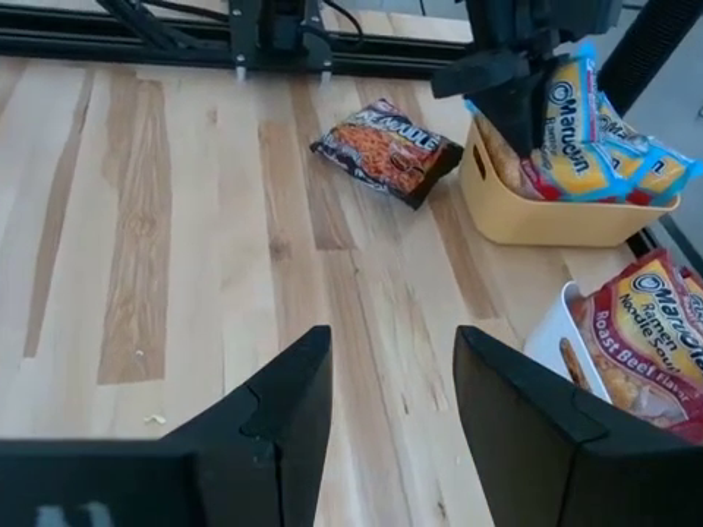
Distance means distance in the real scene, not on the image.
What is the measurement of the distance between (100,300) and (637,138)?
1.741ft

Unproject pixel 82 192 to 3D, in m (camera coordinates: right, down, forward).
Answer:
(-0.252, -0.066, 0.442)

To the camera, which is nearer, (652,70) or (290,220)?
(290,220)

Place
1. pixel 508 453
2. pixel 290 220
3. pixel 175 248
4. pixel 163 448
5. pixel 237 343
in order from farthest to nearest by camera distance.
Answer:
pixel 290 220, pixel 175 248, pixel 237 343, pixel 508 453, pixel 163 448

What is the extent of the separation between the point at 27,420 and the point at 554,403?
0.365 meters

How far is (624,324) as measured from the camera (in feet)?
1.116

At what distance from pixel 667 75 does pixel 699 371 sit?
120.26 inches

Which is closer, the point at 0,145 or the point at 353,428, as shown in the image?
the point at 353,428

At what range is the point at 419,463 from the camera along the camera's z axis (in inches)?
13.98

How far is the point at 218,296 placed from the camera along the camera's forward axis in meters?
0.406

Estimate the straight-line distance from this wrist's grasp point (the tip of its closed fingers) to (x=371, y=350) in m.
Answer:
0.300

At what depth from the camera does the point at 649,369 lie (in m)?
0.333

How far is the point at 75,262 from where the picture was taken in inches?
15.67

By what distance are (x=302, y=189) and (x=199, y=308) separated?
0.565ft

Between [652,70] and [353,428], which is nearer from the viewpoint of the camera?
[353,428]

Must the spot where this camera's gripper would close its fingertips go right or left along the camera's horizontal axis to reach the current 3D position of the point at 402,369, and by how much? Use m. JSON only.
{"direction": "right", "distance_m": 0.032}

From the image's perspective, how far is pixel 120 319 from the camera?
0.376 m

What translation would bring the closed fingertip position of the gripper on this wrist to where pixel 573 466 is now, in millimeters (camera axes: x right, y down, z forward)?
(18, 6, -50)

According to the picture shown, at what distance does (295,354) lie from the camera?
0.087 m

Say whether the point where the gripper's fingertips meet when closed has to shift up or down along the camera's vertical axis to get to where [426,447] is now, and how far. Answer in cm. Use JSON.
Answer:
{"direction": "down", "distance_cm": 12.2}

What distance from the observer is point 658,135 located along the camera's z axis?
228.8 cm

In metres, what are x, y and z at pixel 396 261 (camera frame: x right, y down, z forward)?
(0.043, -0.002, 0.466)

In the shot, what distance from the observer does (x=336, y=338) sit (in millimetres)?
404

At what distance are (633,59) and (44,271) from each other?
60.47 inches

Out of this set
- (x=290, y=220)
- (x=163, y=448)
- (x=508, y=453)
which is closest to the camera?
(x=163, y=448)

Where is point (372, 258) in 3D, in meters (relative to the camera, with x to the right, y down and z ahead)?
(0.021, -0.005, 0.463)

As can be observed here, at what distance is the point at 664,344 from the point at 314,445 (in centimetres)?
32.8
